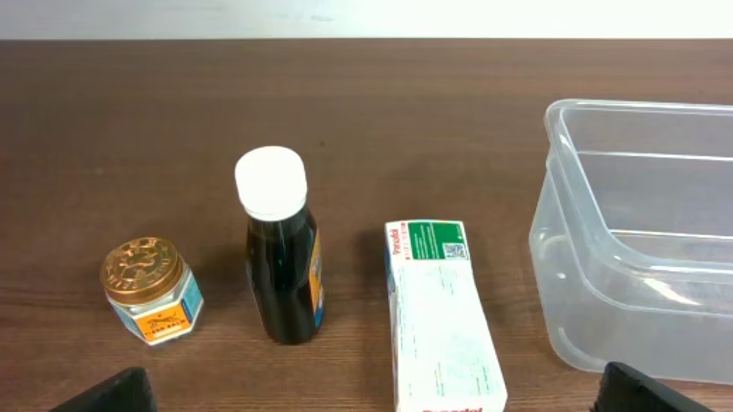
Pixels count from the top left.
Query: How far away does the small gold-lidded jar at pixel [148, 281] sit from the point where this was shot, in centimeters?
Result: Roughly 22.9 centimeters from the viewpoint.
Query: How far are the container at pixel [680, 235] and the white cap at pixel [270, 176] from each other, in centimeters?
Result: Straight line: 29.4 centimeters.
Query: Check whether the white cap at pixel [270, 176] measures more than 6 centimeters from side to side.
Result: no
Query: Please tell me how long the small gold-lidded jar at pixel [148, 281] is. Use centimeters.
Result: 5.8 centimeters, roughly.
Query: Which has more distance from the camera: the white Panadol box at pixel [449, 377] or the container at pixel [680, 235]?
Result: The container is further away.
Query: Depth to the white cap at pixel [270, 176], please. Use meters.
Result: Maybe 0.196 meters.
